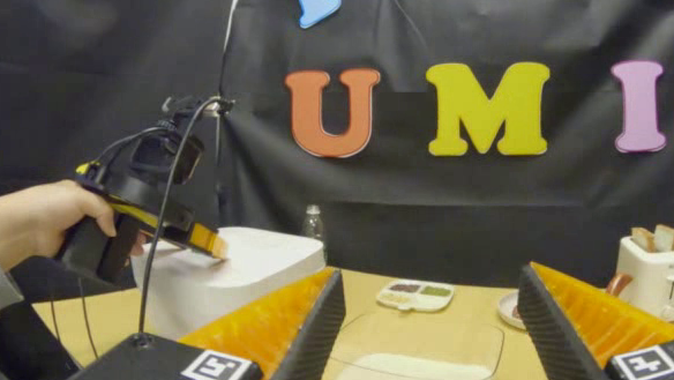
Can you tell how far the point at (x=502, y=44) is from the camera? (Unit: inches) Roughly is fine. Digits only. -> 36
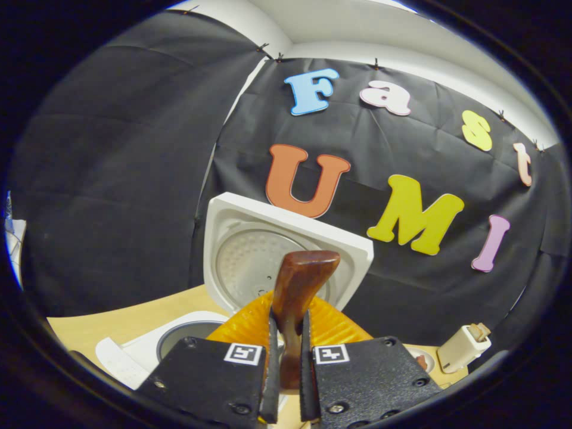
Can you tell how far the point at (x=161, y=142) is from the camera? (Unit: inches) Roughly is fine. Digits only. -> 24
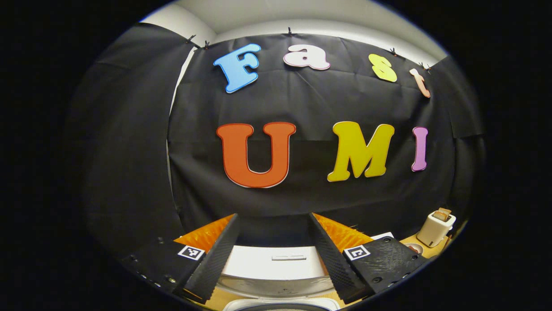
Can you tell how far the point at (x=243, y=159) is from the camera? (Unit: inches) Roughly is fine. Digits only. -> 21
